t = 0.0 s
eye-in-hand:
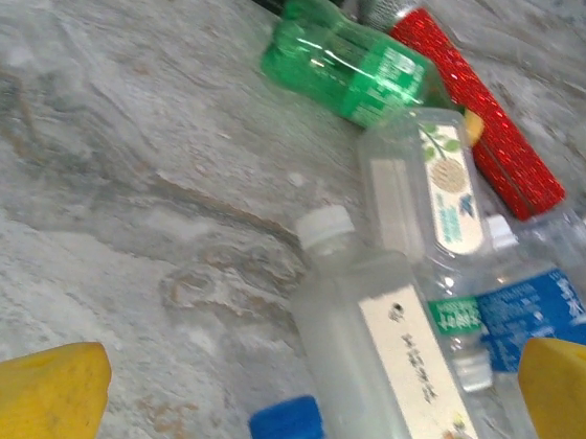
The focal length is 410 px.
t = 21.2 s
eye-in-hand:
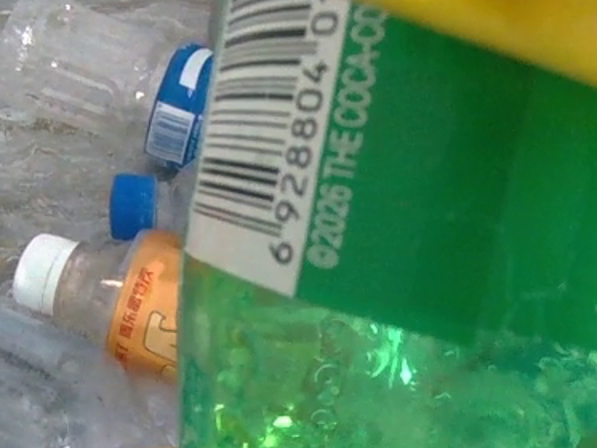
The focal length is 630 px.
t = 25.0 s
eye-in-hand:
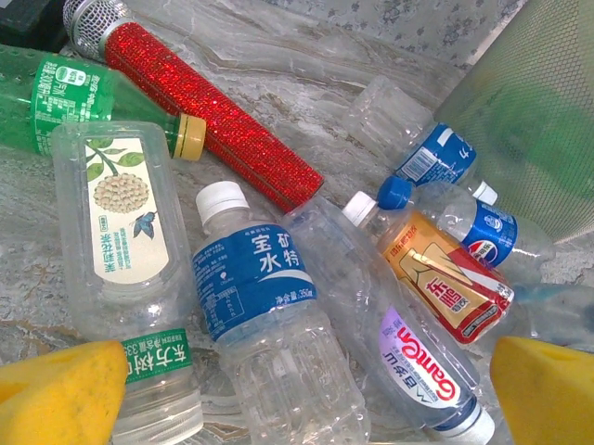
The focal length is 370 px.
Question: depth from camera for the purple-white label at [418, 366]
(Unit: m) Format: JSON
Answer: {"result_m": 0.21}

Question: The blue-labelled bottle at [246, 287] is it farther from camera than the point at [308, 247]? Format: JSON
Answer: {"result": false}

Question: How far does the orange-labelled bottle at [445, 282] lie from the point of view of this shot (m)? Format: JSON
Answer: {"result_m": 0.25}

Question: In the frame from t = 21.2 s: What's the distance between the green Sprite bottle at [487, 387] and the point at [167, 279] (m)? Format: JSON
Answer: {"result_m": 0.19}

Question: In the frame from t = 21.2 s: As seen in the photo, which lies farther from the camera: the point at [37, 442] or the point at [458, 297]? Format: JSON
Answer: {"result": "point at [37, 442]"}

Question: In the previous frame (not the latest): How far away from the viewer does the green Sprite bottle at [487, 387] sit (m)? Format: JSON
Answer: {"result_m": 0.06}

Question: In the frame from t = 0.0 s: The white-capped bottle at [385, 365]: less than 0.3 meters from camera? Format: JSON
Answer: {"result": true}

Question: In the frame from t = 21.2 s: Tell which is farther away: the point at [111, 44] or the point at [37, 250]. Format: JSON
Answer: {"result": "point at [111, 44]"}

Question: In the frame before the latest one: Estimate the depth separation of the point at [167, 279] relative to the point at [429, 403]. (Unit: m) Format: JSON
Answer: {"result_m": 0.18}

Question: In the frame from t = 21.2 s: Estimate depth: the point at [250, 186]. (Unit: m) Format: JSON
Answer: {"result_m": 0.06}

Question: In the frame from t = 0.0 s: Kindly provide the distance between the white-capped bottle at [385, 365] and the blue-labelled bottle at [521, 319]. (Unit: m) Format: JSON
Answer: {"result_m": 0.10}

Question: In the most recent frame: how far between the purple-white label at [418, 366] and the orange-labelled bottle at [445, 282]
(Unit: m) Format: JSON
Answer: {"result_m": 0.06}

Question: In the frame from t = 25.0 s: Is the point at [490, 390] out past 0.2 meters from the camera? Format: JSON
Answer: {"result": true}

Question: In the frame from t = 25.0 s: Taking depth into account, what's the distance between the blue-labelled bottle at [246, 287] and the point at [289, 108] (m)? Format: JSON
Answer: {"result_m": 0.23}

